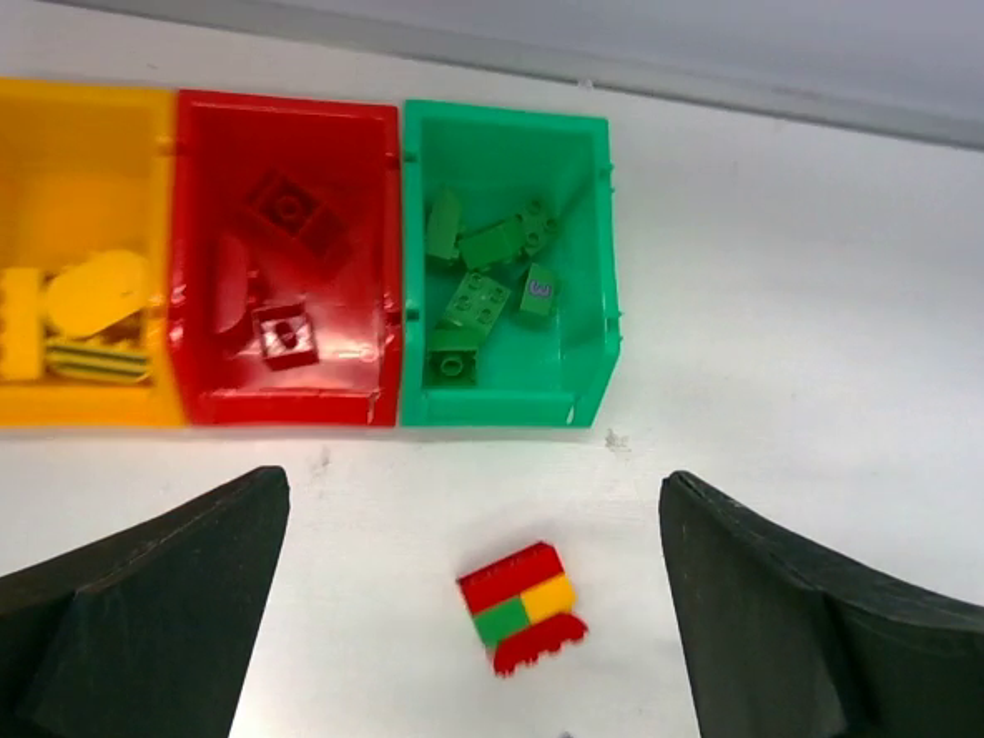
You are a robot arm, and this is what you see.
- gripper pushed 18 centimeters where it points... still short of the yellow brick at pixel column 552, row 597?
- no
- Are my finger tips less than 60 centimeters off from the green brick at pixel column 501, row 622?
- yes
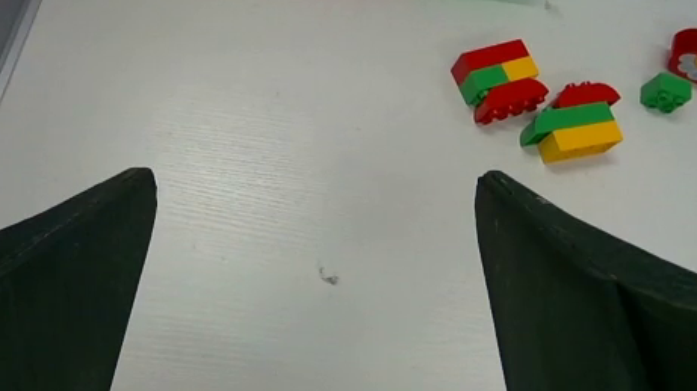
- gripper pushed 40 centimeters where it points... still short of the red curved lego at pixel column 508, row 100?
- no
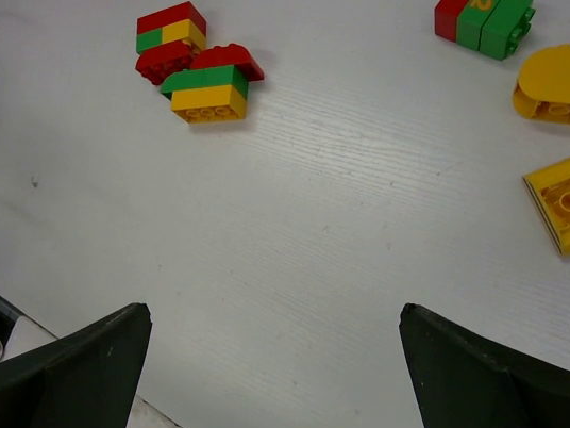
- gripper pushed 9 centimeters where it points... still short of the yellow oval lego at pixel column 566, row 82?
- yes
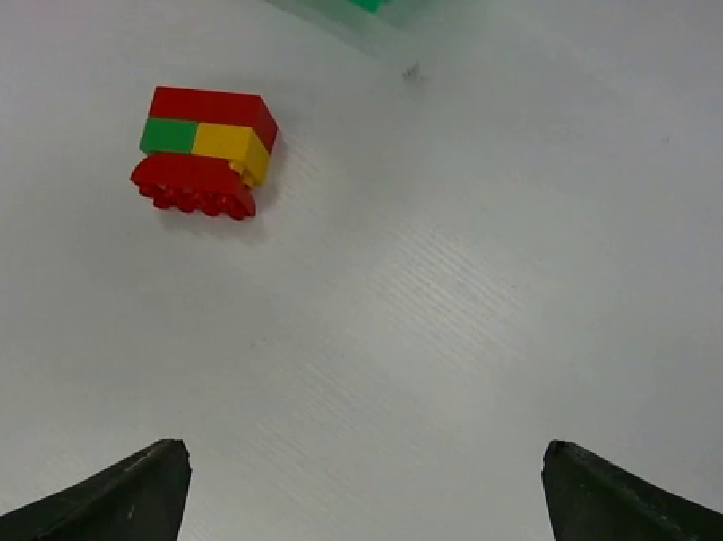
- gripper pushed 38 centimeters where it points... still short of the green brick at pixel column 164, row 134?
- no
